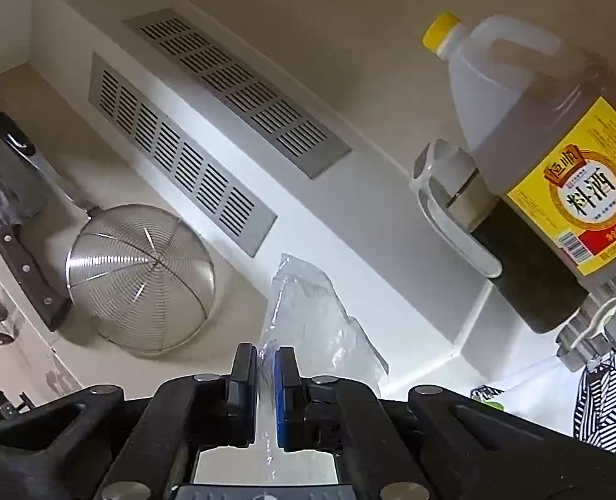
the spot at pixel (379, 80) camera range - 49cm.
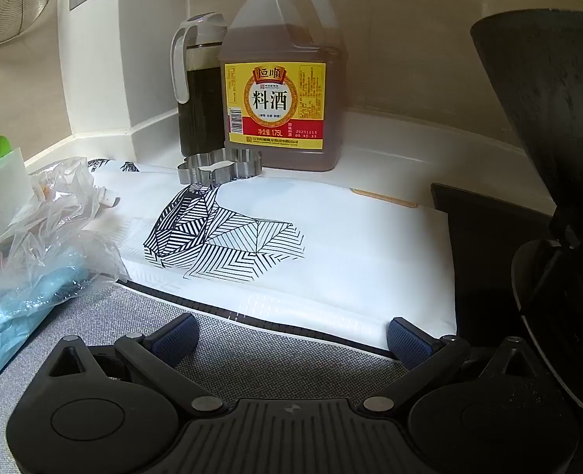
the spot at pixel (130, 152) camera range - 34cm.
